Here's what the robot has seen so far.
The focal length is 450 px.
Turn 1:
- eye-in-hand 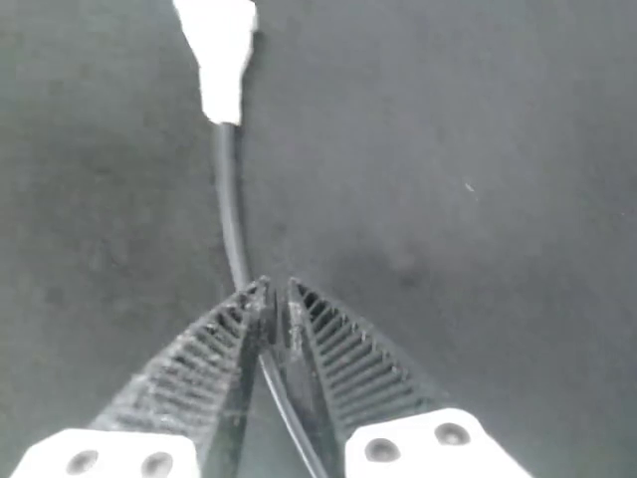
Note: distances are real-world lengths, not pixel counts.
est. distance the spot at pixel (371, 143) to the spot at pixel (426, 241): 1.5 inches
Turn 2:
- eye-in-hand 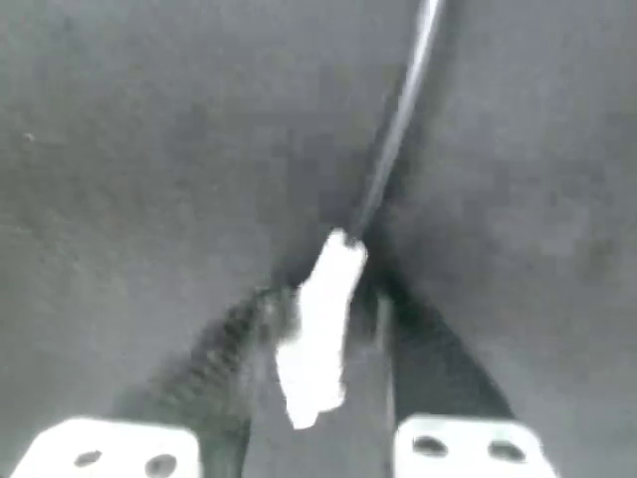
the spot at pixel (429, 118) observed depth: 3.4 inches
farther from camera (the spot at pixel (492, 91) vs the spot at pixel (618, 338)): The spot at pixel (618, 338)
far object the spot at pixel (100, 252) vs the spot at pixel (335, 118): The spot at pixel (100, 252)
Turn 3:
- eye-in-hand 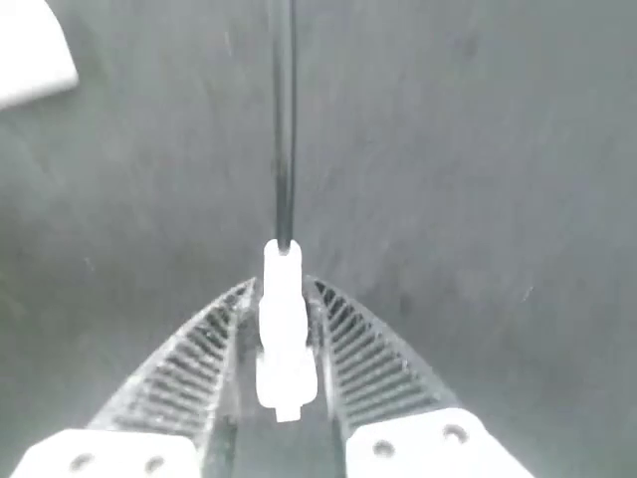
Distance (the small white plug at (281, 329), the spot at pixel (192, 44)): 5.7 inches
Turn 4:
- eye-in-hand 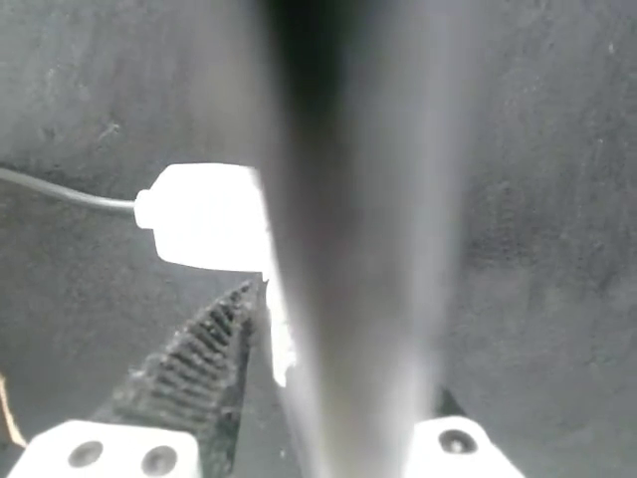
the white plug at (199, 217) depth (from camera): 5.6 inches
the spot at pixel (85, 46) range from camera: 5.1 inches
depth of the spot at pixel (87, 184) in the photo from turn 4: 6.0 inches
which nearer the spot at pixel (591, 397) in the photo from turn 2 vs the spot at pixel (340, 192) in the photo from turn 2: The spot at pixel (340, 192) in the photo from turn 2
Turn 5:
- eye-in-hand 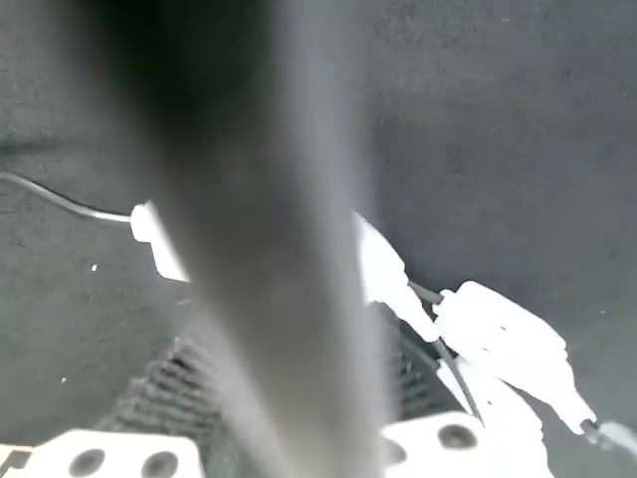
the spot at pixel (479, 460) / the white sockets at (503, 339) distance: 5.8 inches
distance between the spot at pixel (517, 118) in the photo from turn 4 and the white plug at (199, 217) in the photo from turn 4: 4.0 inches
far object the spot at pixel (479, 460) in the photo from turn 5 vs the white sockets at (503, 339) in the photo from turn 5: The white sockets at (503, 339) in the photo from turn 5
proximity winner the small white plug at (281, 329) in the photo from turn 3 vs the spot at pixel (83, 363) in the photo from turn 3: The small white plug at (281, 329) in the photo from turn 3
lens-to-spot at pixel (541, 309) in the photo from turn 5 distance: 8.5 inches
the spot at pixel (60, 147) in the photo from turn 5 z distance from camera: 6.4 inches
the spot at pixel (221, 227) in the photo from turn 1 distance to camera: 6.1 inches
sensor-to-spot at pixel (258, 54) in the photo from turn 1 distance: 6.1 inches
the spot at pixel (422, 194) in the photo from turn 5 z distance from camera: 7.4 inches
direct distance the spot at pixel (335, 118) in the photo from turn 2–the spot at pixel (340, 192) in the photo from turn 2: 0.7 inches
